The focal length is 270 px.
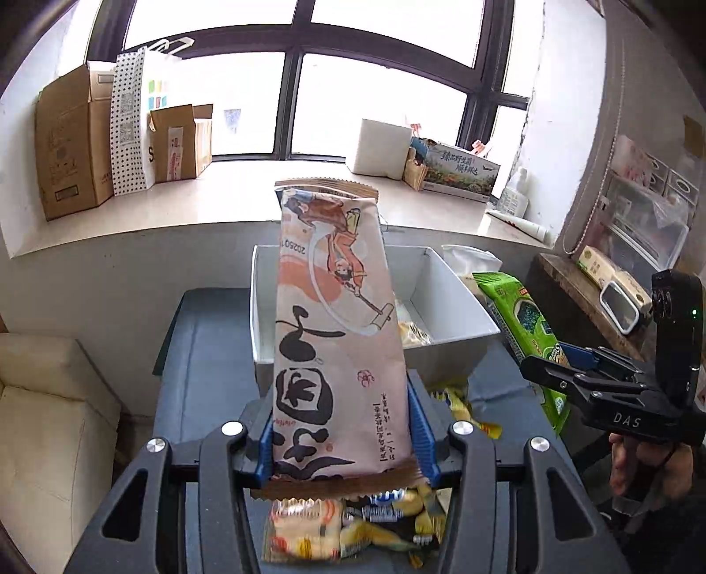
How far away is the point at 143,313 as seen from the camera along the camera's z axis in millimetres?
444

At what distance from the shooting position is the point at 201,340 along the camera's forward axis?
1.198ft

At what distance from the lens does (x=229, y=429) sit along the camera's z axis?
0.242ft

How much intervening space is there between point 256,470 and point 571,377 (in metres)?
0.19

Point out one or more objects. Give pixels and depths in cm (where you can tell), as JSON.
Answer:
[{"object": "white open bin", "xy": [446, 300], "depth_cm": 40.7}, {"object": "long pink-beige snack packet", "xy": [340, 331], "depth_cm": 9.8}, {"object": "printed box", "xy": [459, 168], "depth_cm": 71.7}, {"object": "dotted paper bag", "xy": [128, 124]}, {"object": "blue-grey table", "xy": [212, 353], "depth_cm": 35.2}, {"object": "cream sofa", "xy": [49, 420]}]

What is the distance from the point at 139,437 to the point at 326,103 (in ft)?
4.38

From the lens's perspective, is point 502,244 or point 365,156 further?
point 365,156

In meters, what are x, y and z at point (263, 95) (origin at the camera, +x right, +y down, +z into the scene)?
(-0.282, -0.695, 0.663)

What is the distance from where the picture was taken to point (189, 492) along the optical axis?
7.96 inches

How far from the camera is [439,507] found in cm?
18.0

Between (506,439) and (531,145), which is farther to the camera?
(531,145)

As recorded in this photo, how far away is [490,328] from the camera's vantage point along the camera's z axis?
31.5cm

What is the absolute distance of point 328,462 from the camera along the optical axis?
0.257ft

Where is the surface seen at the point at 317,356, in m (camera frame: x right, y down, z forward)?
(-0.011, 0.018, 0.093)

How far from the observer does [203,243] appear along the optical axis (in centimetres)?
40.0

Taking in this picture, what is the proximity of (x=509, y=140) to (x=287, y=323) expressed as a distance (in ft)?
3.51

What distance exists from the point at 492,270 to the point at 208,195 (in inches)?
23.16

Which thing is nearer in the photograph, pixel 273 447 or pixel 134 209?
pixel 273 447
